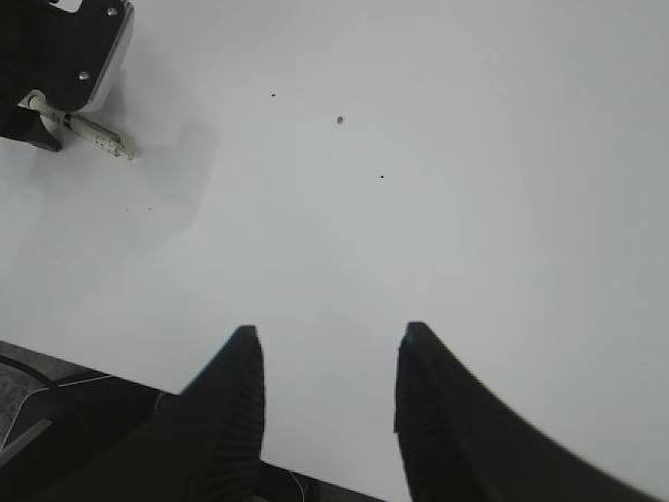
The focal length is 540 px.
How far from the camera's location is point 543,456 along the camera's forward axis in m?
0.072

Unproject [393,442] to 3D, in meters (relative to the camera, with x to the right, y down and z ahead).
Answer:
(0.040, 0.132, 0.382)

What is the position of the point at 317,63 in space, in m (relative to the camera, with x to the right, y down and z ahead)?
(-0.014, -0.155, 0.443)

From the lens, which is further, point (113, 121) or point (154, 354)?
point (113, 121)

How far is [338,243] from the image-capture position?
411 millimetres

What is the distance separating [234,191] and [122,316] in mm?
124

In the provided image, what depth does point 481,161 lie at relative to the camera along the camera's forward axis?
1.391 feet

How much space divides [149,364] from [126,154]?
0.532ft

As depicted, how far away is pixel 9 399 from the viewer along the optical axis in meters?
1.121

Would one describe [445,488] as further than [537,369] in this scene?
No

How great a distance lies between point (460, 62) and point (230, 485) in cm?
42.2

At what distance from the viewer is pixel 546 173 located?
0.421 meters

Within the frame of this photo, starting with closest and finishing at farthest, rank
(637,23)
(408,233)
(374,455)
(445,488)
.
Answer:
1. (445,488)
2. (374,455)
3. (408,233)
4. (637,23)

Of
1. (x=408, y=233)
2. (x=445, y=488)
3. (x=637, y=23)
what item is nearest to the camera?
(x=445, y=488)

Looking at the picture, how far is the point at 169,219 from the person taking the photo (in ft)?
1.367

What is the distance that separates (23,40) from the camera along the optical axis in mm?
301

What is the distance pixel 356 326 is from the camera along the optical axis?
39.8 cm

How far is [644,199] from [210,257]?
332 mm

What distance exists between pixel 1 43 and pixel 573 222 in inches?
15.42

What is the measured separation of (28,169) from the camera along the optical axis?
426mm

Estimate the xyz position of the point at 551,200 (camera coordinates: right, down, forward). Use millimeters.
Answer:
(166, -39, 417)

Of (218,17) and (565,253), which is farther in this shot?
(218,17)

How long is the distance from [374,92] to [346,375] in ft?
0.735
